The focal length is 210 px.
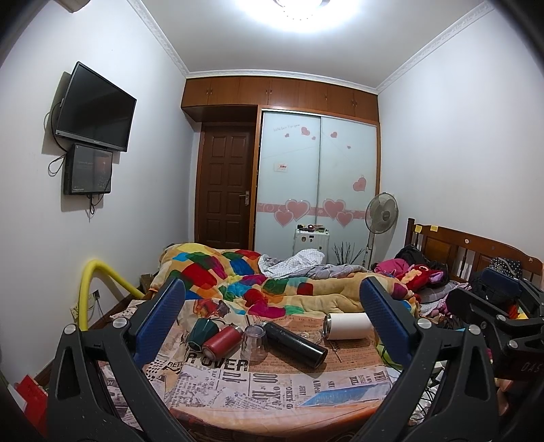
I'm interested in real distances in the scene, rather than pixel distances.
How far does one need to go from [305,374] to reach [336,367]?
0.087 metres

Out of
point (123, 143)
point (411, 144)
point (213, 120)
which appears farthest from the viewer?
point (213, 120)

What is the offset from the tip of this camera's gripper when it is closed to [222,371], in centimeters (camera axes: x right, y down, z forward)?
(-12.4, 34.7, 28.1)

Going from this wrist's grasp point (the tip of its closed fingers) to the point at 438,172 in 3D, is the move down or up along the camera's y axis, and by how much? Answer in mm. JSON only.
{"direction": "up", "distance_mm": 416}

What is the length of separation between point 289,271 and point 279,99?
202.3 centimetres

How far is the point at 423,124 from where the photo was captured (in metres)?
1.396

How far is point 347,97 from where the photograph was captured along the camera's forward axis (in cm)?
223.7

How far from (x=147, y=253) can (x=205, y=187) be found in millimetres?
1456

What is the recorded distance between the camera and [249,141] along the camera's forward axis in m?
2.924

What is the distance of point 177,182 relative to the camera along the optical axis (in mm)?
2520

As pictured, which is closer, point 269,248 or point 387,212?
point 387,212

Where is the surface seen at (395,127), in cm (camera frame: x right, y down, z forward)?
(140.5, -103.7, 190.4)

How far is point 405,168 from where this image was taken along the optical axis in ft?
5.887

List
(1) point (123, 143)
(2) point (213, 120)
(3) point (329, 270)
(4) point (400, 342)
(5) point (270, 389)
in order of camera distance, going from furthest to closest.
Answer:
(2) point (213, 120), (1) point (123, 143), (3) point (329, 270), (5) point (270, 389), (4) point (400, 342)

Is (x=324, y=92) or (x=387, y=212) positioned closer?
(x=387, y=212)

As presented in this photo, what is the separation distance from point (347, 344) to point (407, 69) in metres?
2.474

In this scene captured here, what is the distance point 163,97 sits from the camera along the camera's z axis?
1725mm

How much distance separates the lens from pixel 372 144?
92.11 inches

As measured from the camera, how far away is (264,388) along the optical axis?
366 millimetres

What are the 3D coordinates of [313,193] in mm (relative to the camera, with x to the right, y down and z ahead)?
(486, -297, 2423)

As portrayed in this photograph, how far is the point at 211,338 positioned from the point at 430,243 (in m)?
1.680

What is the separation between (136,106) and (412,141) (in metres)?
2.571

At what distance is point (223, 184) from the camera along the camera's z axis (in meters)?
3.003

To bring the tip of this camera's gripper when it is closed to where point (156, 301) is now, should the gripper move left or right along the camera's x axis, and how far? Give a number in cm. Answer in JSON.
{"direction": "left", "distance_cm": 5.5}

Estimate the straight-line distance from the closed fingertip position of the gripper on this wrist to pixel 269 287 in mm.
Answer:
980

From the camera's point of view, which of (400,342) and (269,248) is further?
(269,248)

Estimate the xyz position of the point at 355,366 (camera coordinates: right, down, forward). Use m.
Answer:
(0.223, 0.394, 0.423)
